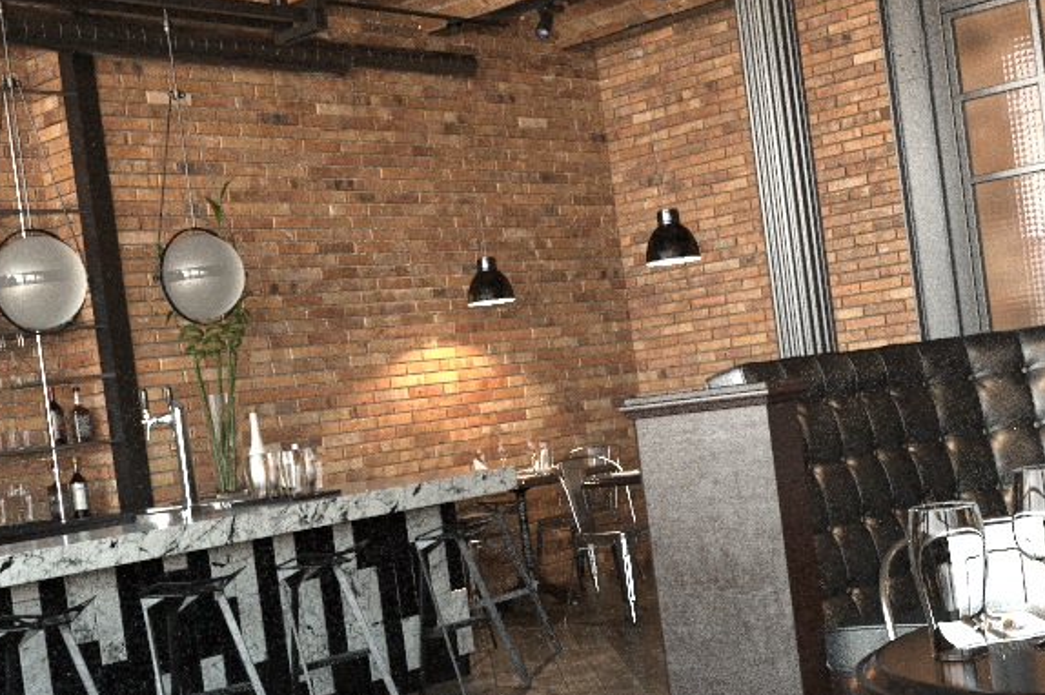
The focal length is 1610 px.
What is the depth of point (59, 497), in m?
7.870
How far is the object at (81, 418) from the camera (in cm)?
803.8
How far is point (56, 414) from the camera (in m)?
7.894
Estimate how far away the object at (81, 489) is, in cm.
801.5
